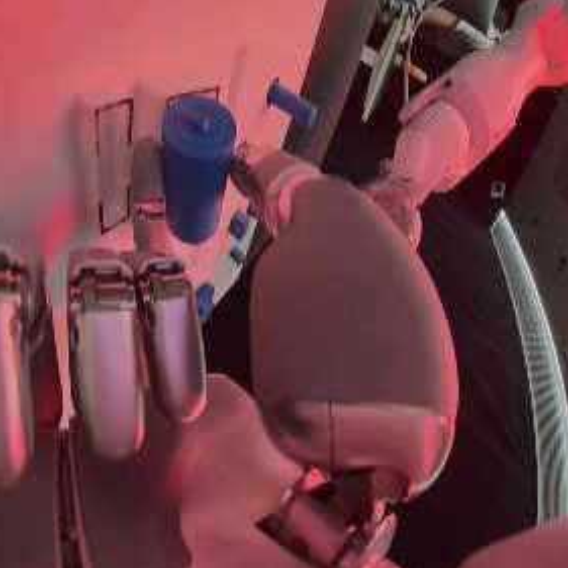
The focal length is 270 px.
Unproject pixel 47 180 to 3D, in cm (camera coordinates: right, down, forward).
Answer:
(-9.6, -3.1, 7.9)

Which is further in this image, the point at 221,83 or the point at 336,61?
the point at 336,61

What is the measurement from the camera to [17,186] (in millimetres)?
66

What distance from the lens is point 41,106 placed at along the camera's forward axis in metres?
0.061

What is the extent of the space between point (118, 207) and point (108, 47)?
0.070m

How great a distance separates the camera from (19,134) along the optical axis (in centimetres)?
5.8

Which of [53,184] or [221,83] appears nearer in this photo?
[53,184]

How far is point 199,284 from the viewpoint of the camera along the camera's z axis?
0.314 metres

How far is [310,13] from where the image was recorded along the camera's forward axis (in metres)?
0.220

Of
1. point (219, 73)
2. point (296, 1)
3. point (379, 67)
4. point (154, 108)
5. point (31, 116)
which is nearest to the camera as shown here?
point (31, 116)

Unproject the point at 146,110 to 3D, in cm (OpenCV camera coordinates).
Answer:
(-6.5, -6.8, 10.9)

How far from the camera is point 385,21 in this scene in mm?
1207

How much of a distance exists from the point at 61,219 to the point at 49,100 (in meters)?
0.049

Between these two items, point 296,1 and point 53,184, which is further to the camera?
point 296,1

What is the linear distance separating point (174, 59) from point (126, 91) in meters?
0.032

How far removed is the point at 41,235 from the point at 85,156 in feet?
0.121

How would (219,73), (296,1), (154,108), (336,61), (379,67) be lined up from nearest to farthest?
(154,108) < (219,73) < (296,1) < (336,61) < (379,67)

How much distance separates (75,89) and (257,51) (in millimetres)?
142

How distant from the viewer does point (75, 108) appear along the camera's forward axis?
75 millimetres

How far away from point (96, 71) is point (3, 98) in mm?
40

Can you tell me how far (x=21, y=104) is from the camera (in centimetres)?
5.3

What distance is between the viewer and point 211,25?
0.118 m

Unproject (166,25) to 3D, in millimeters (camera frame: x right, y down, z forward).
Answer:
(-50, -96, 93)
